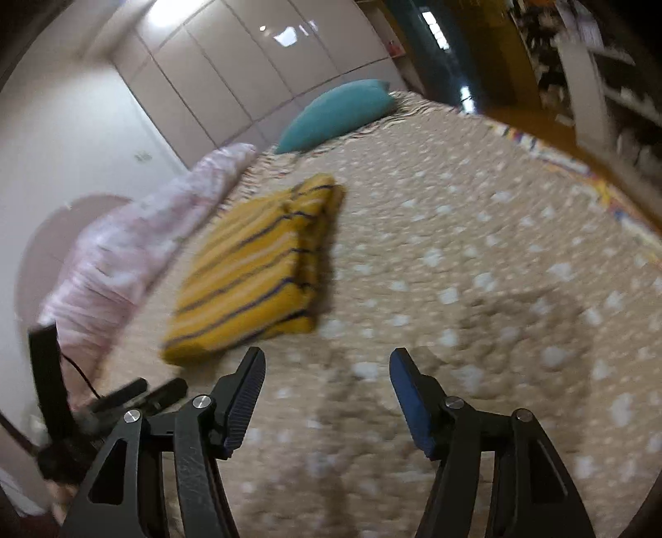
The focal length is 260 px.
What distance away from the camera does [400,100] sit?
0.75 metres

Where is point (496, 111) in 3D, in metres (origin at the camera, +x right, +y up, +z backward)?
(1.577, 1.625, -1.542)

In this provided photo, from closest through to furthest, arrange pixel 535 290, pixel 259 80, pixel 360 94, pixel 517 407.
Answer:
pixel 517 407 < pixel 535 290 < pixel 360 94 < pixel 259 80

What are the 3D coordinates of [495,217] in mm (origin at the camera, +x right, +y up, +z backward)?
(139, 57, -172)

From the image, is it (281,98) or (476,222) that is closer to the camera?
(476,222)

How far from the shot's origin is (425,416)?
6.7cm

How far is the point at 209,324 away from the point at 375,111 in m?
0.71

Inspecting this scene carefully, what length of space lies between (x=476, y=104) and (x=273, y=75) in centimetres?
201.3

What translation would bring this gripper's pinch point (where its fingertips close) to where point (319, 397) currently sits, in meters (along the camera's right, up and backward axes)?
(-0.006, -0.036, -0.026)

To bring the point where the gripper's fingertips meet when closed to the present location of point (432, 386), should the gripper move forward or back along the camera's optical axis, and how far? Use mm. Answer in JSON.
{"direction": "back", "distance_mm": 51}

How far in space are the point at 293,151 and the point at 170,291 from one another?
576mm

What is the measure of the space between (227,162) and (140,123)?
1.69 metres

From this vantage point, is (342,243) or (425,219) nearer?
(425,219)

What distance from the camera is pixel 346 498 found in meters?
0.10

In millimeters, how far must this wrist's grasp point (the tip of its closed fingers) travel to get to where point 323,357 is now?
49

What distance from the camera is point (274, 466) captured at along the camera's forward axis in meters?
0.13

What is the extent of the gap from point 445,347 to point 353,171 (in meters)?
0.35

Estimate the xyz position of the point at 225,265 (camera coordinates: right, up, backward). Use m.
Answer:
(-0.107, 0.023, -0.256)

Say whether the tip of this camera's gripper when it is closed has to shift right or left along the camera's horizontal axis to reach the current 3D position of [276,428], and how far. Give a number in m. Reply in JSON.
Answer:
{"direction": "left", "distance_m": 0.035}

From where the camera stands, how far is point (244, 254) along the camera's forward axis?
247 mm

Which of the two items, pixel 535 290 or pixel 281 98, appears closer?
pixel 535 290

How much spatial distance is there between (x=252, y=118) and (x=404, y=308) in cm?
228.6

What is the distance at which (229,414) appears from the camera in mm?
72

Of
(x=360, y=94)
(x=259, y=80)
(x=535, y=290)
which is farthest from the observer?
(x=259, y=80)

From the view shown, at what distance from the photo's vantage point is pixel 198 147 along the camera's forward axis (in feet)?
6.38

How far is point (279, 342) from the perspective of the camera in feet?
0.69

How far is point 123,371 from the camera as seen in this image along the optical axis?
0.38m
